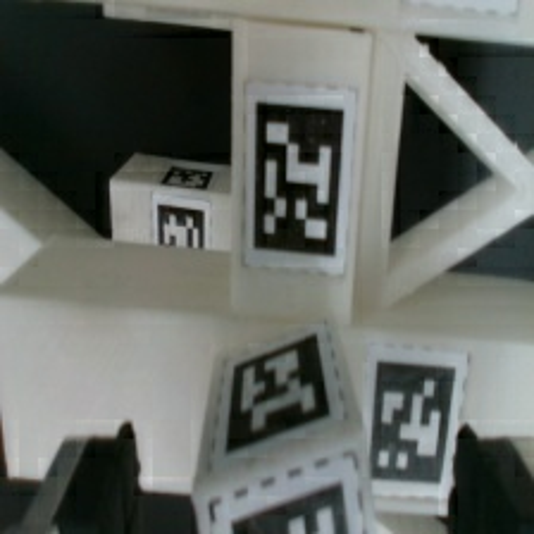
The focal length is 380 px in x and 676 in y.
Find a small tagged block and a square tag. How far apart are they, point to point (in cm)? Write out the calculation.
Small tagged block: at (284, 444), depth ≈ 6.6 cm
Square tag: at (413, 396), depth ≈ 9.8 cm
Difference in the image plane ≈ 3.5 cm
Depth difference = 9.8 − 6.6 = 3.2 cm
Straight-line distance = √(difference in the image plane² + depth difference²) = √(3.5² + 3.2²) = 4.7 cm
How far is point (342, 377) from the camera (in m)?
0.074
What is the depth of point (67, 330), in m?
0.095
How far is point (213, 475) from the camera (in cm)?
6.6
